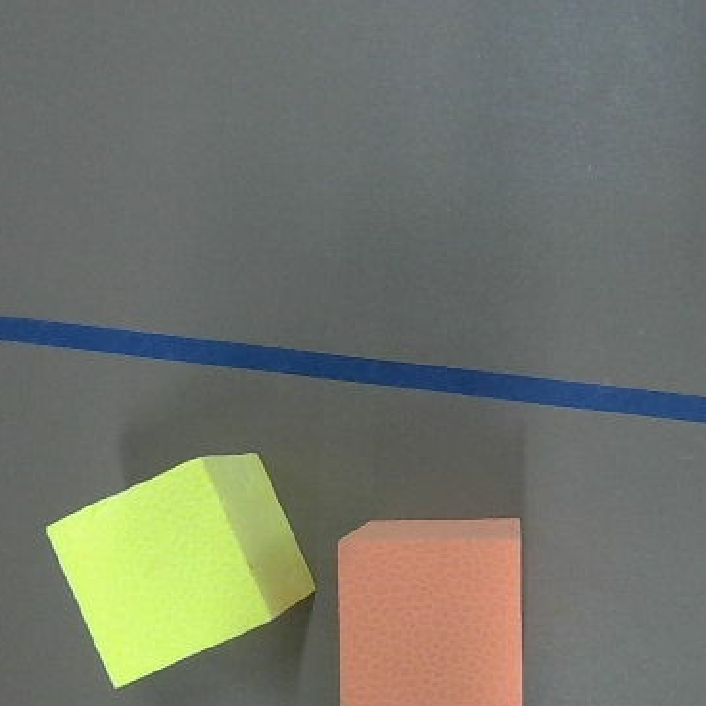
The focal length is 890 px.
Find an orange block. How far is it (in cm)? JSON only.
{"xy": [430, 589], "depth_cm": 29.0}
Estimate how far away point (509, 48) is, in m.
0.342
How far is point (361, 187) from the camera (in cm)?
34.9
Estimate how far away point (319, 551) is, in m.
0.356
